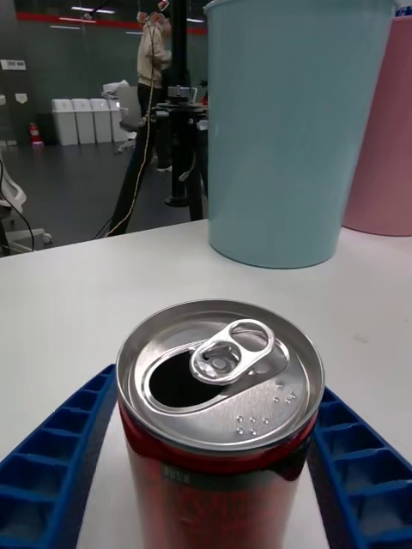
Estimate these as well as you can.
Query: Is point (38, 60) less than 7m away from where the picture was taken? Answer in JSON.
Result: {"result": true}
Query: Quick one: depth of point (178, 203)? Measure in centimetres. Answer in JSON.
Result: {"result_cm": 80.9}
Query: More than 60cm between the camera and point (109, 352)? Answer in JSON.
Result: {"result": false}
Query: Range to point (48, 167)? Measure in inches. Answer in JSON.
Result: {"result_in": 175.8}
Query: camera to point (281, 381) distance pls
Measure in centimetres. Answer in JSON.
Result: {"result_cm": 8.3}
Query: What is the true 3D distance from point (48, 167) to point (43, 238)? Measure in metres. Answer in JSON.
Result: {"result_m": 2.623}
